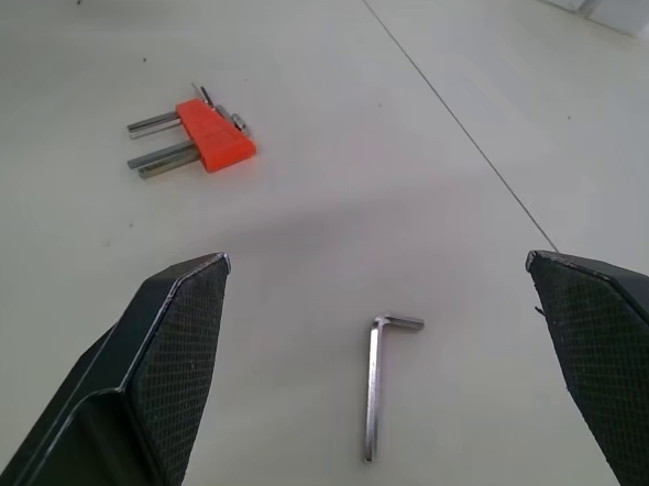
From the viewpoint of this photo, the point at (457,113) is 349 millimeters away.
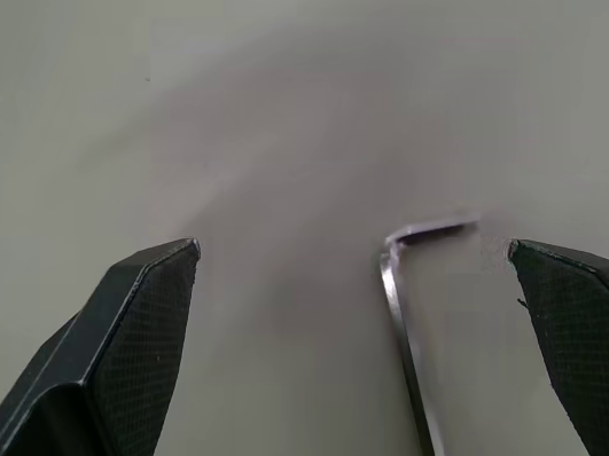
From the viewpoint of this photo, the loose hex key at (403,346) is 116 millimeters away.
